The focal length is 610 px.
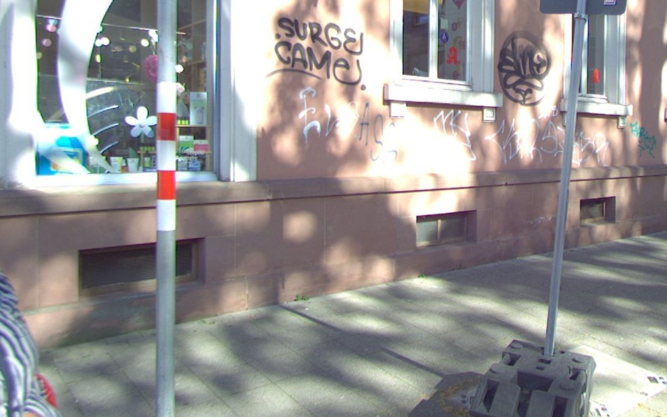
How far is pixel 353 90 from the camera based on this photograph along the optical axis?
5.07 metres

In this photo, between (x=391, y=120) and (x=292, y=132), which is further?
(x=391, y=120)

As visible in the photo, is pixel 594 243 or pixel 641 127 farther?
pixel 641 127

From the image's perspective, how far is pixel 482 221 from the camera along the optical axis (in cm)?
595

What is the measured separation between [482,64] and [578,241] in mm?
2375

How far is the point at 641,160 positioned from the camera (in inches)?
302

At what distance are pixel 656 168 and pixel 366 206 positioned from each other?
478 centimetres

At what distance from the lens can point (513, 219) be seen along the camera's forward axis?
6210 millimetres

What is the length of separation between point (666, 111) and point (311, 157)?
226 inches

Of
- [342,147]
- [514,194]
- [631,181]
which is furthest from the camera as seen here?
[631,181]

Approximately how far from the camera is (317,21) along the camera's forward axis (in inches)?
189

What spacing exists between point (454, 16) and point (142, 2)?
13.5 feet

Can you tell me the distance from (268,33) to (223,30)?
0.32 meters

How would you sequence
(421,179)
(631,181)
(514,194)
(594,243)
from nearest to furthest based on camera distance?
1. (421,179)
2. (514,194)
3. (594,243)
4. (631,181)

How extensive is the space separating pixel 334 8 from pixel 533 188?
2.92 m

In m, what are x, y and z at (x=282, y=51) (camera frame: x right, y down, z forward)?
(-0.38, -1.15, 4.67)

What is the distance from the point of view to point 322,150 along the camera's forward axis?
4965 mm

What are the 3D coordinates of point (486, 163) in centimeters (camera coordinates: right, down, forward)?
(152, -42, 597)

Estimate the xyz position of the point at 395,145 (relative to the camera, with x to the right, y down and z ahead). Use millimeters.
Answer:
(537, -524, 5329)

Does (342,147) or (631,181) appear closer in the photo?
(342,147)

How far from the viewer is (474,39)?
599cm

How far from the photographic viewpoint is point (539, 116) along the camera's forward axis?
6399 millimetres

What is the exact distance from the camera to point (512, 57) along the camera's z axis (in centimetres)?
604
